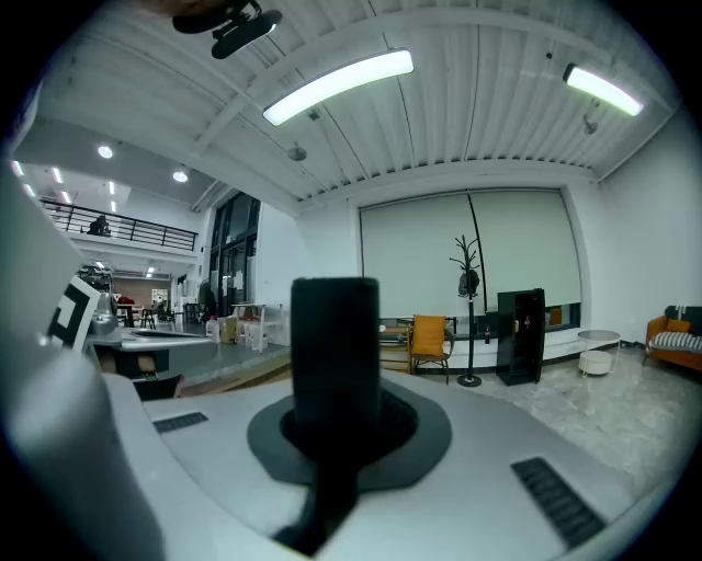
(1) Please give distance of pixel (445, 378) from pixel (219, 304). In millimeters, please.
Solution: 6218 mm or so.
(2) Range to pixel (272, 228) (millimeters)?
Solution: 3316 mm from the camera.
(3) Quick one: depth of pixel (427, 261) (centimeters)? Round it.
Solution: 223 cm from the camera.
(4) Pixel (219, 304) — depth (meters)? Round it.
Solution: Approximately 4.54 m.
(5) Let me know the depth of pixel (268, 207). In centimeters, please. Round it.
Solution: It's roughly 347 cm from the lens.
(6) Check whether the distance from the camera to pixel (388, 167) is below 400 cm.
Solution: yes
